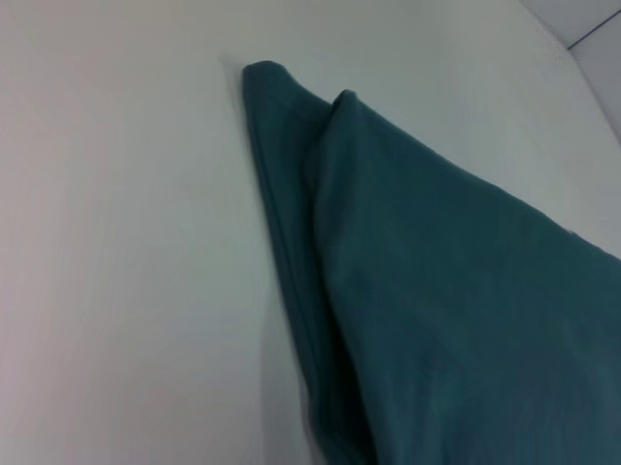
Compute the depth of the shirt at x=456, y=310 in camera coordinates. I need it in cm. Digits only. 33.1
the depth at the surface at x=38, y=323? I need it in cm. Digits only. 17.0
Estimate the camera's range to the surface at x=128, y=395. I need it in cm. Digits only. 17.8
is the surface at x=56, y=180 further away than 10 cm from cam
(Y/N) Y
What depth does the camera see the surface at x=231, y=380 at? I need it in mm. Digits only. 207
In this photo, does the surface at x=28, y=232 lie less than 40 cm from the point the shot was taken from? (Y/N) Y
